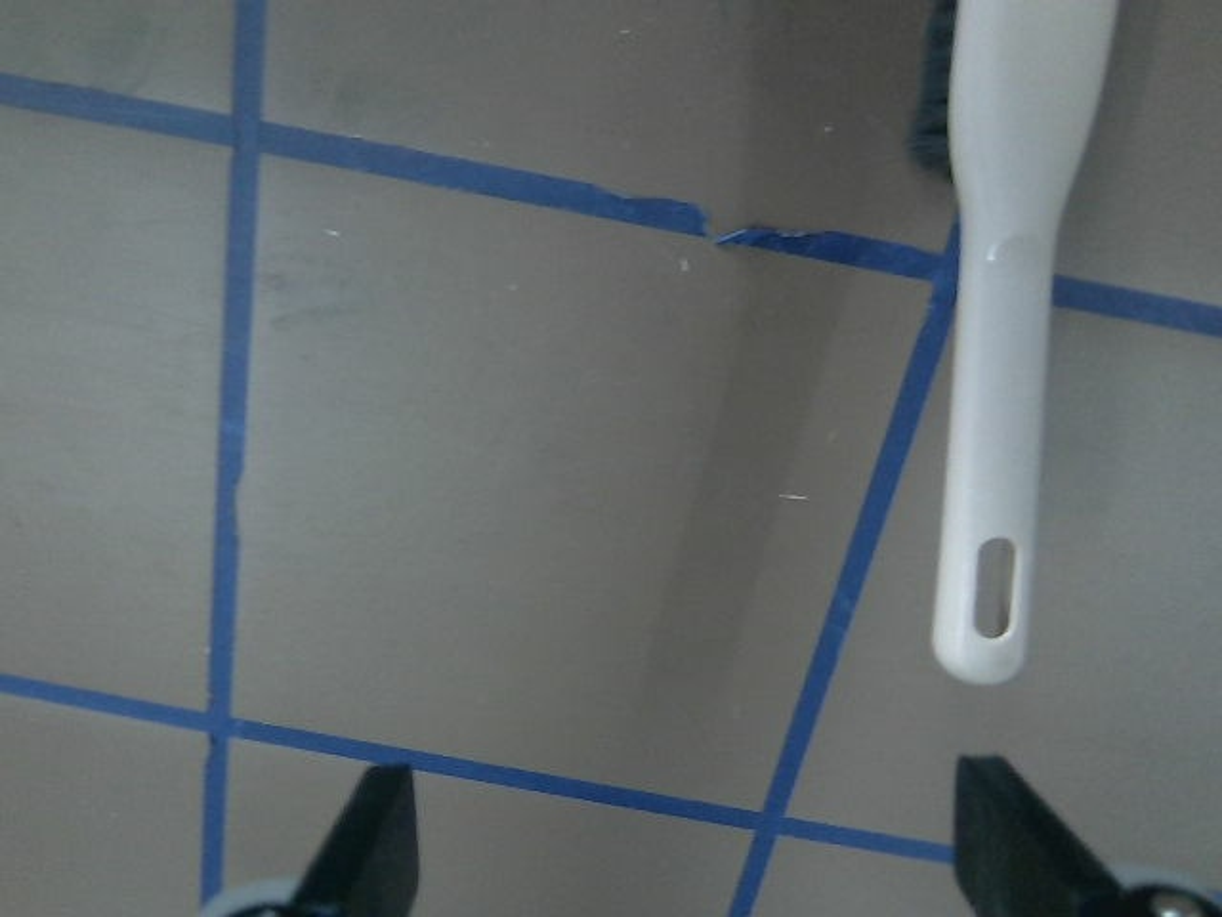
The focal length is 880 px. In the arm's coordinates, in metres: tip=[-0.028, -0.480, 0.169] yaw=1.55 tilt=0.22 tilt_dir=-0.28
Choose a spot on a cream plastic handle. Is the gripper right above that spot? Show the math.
Cream plastic handle: pixel (1028, 62)
Going straight down, the gripper lands at: (674, 476)
Offset right in the image ≈ 0.089 m
Offset up in the image ≈ 0.131 m
Image right, in the arm's axes = (cos(yaw), sin(yaw)) = (cos(1.55), sin(1.55)) = (0.021, 1.000)
Image up, in the arm's axes = (-sin(yaw), cos(yaw)) = (-1.000, 0.021)
Move = offset right · image right + offset up · image up = 0.089 · (0.021, 1.000) + 0.131 · (-1.000, 0.021) = (-0.129, 0.092) m
Target = tip + move = (-0.028, -0.480) + (-0.129, 0.092) = (-0.157, -0.388) m
Length of the move = √((-0.129)² + 0.092²) = 0.158 m
Lined up (within 0.02 m)? 0.158 ≥ 0.02, so no
